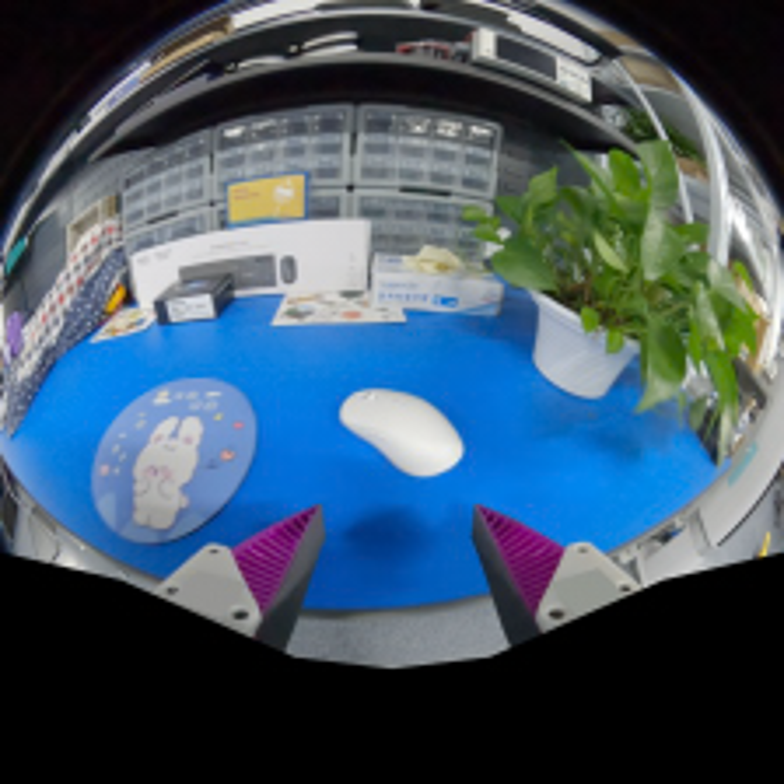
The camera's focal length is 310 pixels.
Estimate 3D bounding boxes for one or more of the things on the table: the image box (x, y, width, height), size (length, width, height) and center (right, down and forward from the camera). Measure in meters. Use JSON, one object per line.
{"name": "white computer mouse", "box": [340, 388, 126, 88], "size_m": [0.111, 0.057, 0.031], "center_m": [0.008, 0.034, 0.269]}

